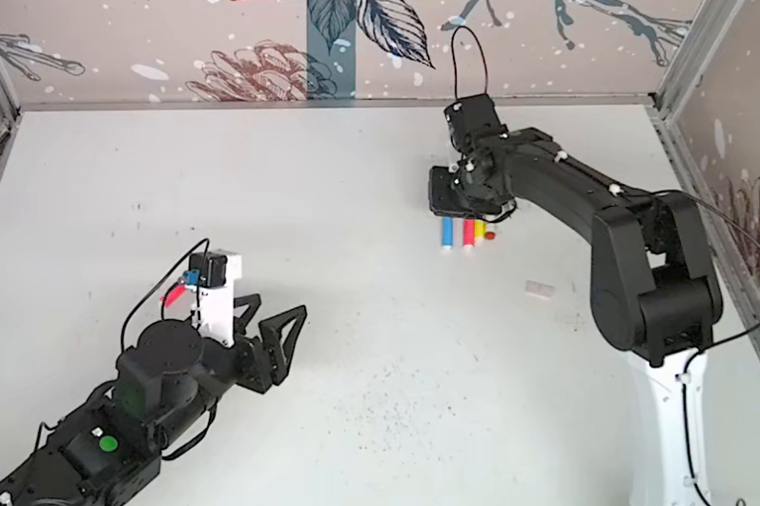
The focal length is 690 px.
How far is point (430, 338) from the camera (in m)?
0.952
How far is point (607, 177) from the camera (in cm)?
68.8
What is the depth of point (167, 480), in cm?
84.4
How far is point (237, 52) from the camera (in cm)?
120.6
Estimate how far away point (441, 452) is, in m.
0.856
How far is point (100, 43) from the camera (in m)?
1.175
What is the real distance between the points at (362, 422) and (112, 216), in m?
0.502
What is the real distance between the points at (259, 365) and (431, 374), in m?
0.326
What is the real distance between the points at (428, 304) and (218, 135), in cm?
47.1
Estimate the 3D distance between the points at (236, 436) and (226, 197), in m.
0.377
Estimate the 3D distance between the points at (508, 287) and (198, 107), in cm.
62.9
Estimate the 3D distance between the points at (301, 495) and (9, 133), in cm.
82.0
